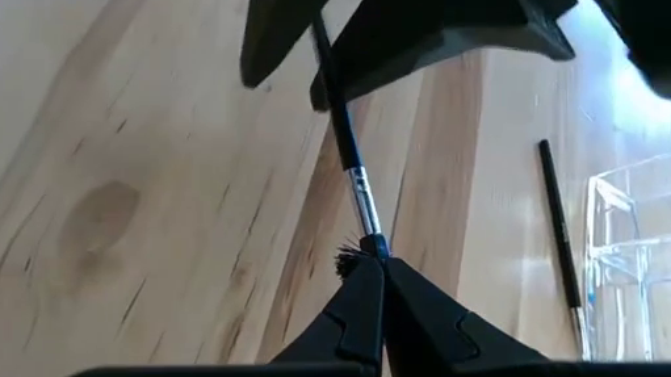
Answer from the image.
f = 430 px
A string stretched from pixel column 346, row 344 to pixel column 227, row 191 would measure 11.3 centimeters.
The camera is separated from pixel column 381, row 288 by 8.5 centimeters.
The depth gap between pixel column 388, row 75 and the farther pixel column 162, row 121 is 3.0 centimeters.
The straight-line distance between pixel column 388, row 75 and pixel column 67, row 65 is 11.1 centimeters.
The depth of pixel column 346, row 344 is 6.2 centimeters.
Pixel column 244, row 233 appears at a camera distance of 16.2 centimeters.
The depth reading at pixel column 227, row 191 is 16.4 centimeters.
